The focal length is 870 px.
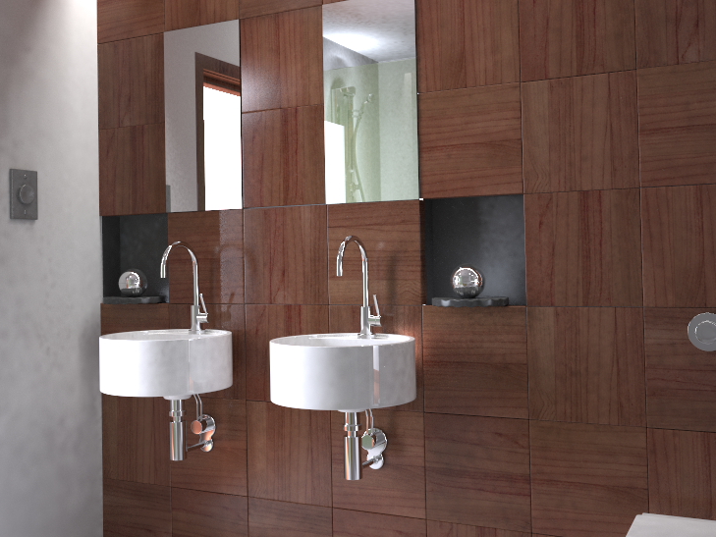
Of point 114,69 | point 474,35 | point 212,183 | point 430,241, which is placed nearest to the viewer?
point 474,35

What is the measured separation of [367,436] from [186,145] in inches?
46.0

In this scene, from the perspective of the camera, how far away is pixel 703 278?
226cm

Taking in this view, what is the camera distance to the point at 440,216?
271cm

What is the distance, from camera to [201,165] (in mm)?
2955

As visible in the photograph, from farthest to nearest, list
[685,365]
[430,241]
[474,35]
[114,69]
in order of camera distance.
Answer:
1. [114,69]
2. [430,241]
3. [474,35]
4. [685,365]

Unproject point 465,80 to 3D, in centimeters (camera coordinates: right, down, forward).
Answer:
(31, -55, 254)

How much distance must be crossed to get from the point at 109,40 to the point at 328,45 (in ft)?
3.01

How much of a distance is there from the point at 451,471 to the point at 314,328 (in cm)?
61

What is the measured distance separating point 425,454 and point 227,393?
28.5 inches

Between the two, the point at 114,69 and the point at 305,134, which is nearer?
the point at 305,134

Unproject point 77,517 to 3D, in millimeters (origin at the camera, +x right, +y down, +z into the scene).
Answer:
(-984, 873, 3064)

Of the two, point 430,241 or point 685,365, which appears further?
point 430,241

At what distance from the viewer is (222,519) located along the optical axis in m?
2.95

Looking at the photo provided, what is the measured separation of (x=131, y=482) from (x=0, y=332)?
2.43 ft

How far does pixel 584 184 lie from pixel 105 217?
175 centimetres

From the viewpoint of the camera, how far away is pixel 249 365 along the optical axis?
2.89 metres

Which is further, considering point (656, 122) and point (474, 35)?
point (474, 35)

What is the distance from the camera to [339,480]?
275 centimetres

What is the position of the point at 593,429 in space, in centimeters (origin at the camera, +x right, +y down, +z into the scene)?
(64, 44, 240)

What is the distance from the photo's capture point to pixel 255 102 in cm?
286

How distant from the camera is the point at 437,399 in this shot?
2.60 m

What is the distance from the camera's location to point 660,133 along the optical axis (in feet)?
7.55
